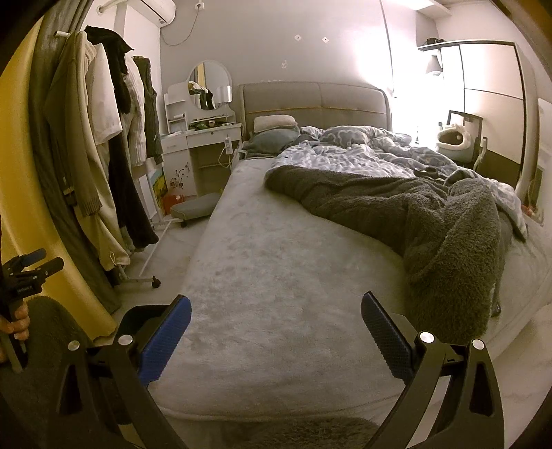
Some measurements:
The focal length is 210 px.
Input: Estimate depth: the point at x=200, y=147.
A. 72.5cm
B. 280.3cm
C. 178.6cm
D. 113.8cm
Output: C
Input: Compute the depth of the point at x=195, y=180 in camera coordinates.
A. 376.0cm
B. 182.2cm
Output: B
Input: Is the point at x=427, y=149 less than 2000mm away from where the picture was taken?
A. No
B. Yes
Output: B
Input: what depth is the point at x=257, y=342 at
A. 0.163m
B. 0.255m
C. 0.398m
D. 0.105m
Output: B
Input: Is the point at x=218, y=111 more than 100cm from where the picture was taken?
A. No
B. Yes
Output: B
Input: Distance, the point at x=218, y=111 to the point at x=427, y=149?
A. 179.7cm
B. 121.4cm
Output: A
